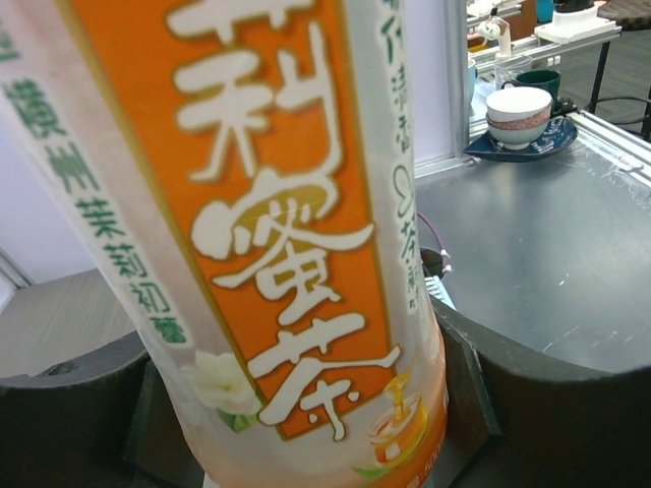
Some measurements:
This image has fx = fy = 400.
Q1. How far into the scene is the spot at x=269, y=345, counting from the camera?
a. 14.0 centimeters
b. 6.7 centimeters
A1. b

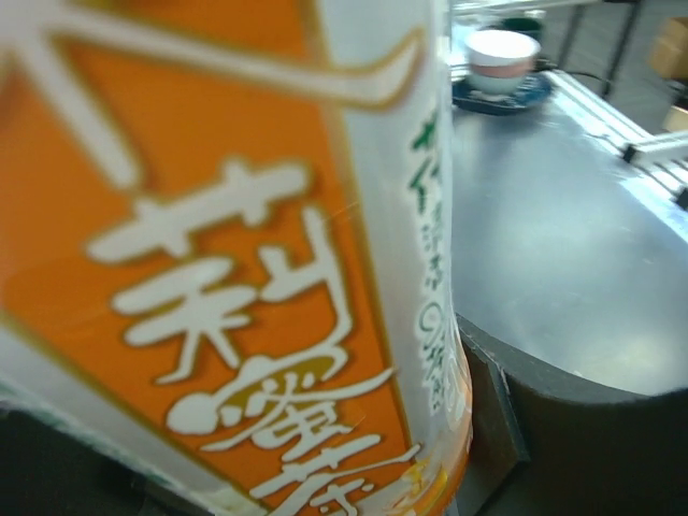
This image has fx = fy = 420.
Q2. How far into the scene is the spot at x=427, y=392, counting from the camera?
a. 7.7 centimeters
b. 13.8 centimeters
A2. a

